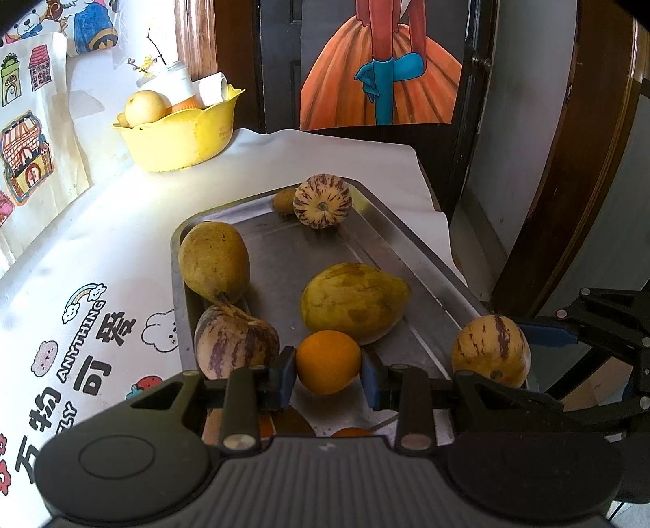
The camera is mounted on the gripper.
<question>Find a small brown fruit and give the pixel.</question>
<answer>x=284, y=201</answer>
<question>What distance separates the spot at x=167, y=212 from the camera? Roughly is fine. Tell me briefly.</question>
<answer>Depth: 313 millimetres.</answer>
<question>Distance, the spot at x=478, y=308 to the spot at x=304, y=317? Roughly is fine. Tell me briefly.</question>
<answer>Estimated: 122 millimetres.</answer>
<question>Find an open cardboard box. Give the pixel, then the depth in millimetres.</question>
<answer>I can't tell, because I don't see any open cardboard box.</answer>
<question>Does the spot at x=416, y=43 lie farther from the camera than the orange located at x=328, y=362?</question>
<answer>yes</answer>
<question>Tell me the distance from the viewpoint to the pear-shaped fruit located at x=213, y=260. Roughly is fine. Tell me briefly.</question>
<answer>Roughly 191 millimetres from the viewpoint.</answer>
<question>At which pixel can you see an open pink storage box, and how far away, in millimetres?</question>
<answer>The camera can't see the open pink storage box from here.</answer>
